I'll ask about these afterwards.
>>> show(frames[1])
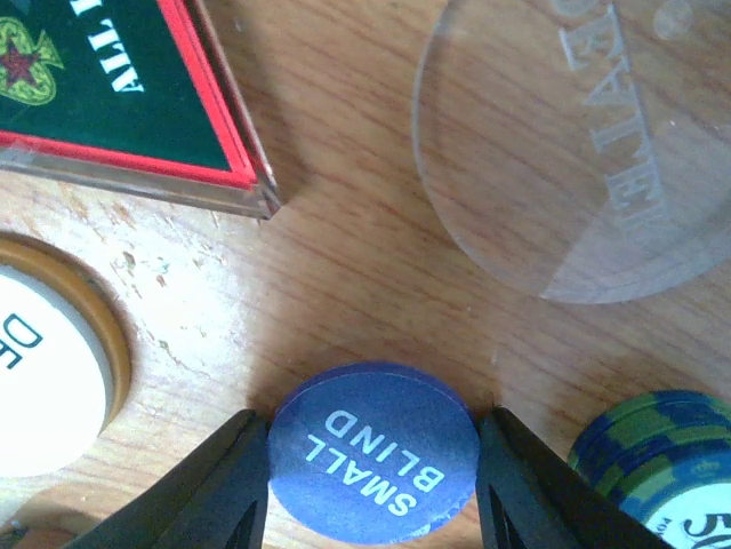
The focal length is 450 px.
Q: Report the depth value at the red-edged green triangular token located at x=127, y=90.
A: 0.070 meters
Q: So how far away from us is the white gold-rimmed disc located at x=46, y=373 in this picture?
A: 0.084 meters
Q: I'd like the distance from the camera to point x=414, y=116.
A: 0.074 meters
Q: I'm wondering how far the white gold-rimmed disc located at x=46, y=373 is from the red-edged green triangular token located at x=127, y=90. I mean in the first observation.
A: 0.055 meters
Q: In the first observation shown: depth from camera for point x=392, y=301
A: 0.086 meters
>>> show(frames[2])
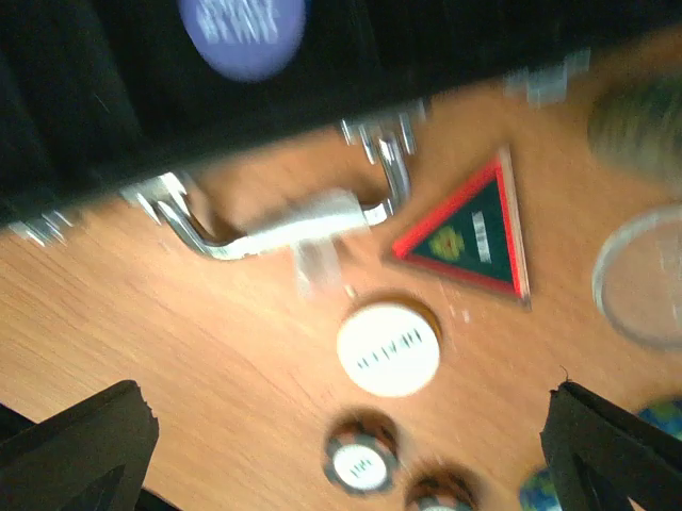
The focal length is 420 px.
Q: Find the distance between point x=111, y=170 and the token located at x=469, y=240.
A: 0.149 meters
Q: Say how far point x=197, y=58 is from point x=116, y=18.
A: 0.034 meters
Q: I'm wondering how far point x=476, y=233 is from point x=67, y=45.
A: 0.190 meters
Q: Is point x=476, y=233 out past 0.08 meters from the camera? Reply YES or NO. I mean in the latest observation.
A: YES
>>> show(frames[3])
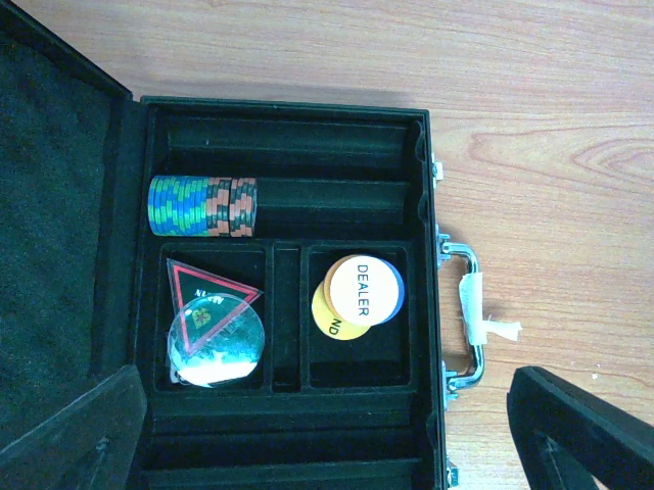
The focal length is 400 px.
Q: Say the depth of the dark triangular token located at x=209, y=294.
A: 0.265 meters
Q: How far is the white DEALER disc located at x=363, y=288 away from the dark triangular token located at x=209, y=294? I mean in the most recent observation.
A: 0.102 meters
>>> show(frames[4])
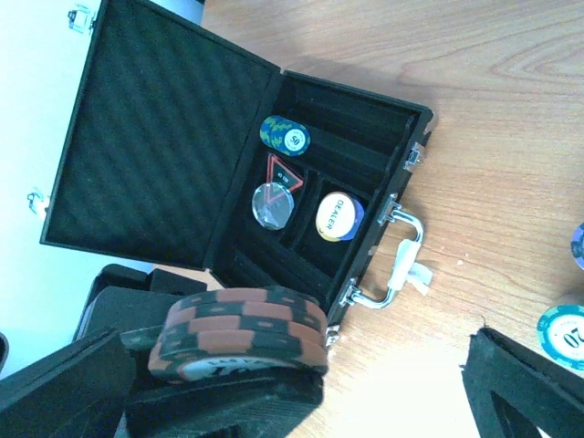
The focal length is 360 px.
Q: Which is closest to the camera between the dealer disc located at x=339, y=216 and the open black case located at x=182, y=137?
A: The dealer disc
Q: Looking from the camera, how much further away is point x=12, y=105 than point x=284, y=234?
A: 0.071 meters
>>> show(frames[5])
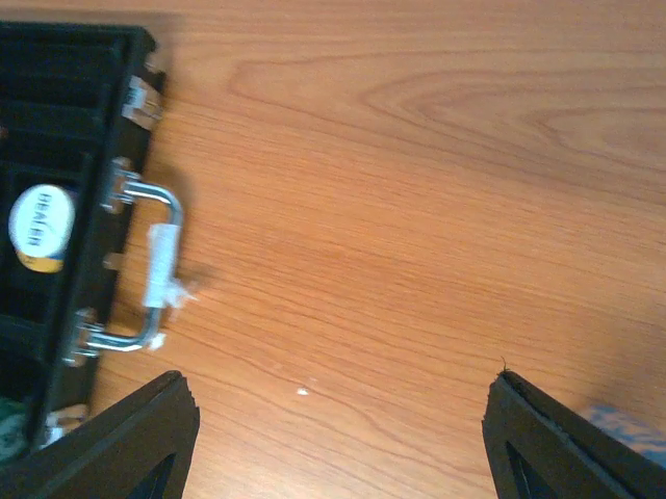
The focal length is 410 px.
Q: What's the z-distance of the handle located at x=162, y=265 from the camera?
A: 0.249 meters
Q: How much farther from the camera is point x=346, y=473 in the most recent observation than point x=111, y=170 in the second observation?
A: 0.060 meters
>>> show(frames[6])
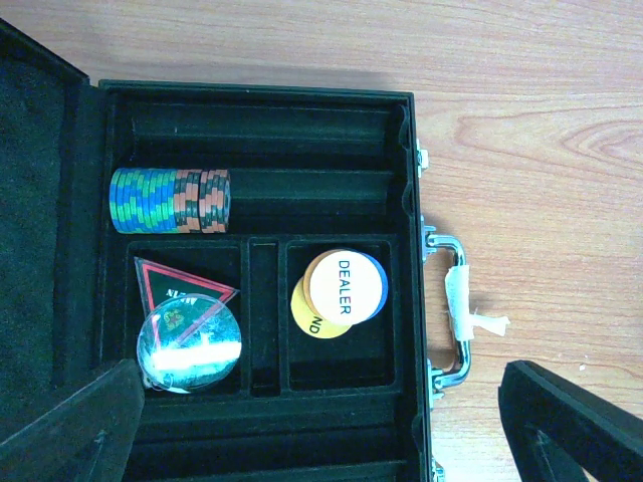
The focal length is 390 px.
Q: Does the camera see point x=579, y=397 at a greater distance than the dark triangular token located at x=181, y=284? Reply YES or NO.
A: NO
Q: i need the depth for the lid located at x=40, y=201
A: 0.213 meters
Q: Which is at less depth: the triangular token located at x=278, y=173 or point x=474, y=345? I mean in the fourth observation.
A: Point x=474, y=345
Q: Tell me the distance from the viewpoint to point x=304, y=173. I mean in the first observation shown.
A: 0.078 meters
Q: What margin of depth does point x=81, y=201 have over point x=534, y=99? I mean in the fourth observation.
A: 0.122 meters
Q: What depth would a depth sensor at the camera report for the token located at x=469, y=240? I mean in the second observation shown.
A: 0.182 meters
